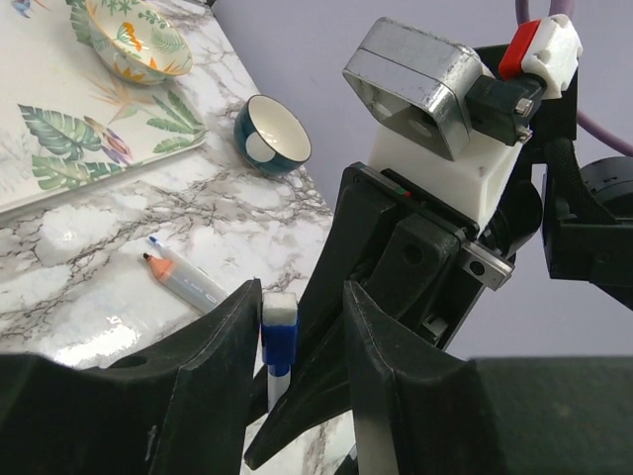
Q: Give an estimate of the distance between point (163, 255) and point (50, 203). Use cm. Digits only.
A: 10.5
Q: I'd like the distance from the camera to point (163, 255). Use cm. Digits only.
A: 38.3
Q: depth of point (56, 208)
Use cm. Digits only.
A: 33.5
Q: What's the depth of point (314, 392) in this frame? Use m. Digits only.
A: 0.163
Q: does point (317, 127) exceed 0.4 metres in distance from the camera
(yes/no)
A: Yes.
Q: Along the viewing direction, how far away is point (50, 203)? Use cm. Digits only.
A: 33.4
